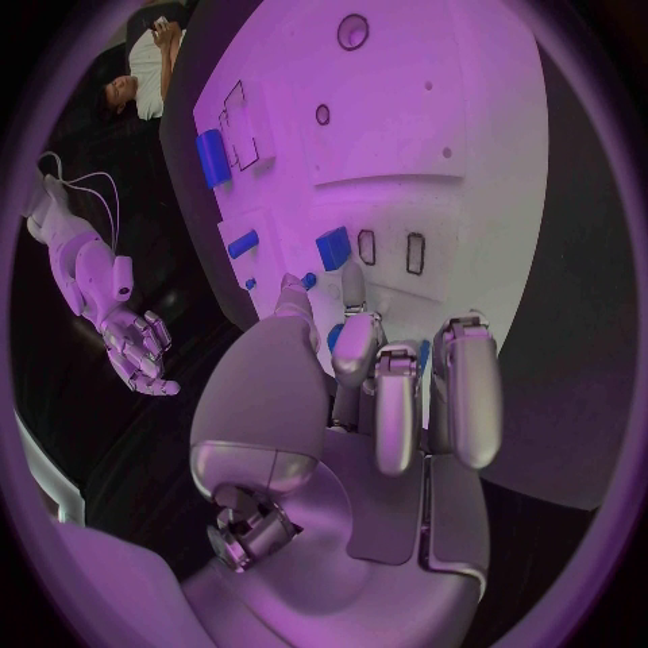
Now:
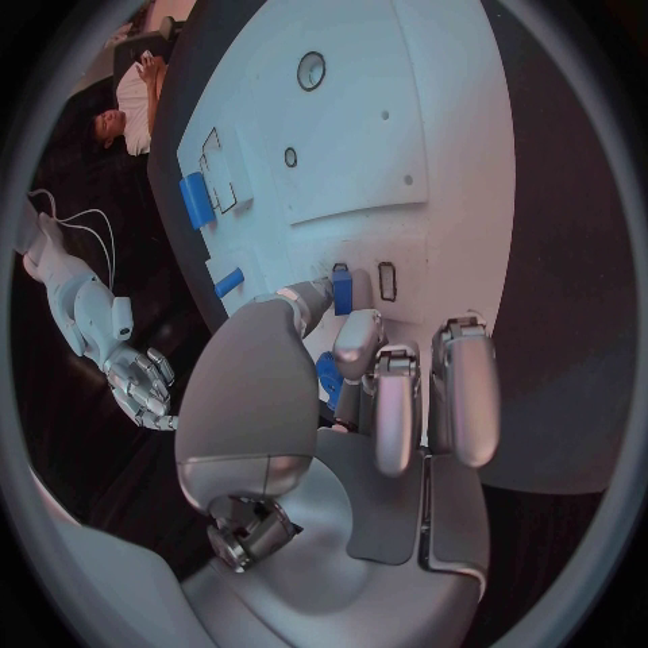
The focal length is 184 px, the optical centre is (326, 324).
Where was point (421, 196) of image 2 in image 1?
[459, 171]
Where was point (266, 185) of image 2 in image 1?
[292, 143]
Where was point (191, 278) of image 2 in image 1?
[200, 242]
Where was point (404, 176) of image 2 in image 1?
[443, 148]
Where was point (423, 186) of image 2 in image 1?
[461, 162]
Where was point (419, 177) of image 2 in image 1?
[458, 151]
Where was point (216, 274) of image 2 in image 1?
[228, 236]
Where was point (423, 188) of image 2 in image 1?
[461, 163]
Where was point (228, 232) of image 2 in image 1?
[245, 192]
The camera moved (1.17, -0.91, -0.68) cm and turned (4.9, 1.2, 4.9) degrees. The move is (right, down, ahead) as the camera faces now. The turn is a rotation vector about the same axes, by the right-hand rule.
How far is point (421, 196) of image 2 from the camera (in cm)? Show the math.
In image 1: (459, 171)
Lens distortion: too large to triangulate
Estimated depth: about 8.4 cm
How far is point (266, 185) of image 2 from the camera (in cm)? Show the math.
In image 1: (292, 143)
Lens distortion: too large to triangulate
Estimated depth: about 14.1 cm
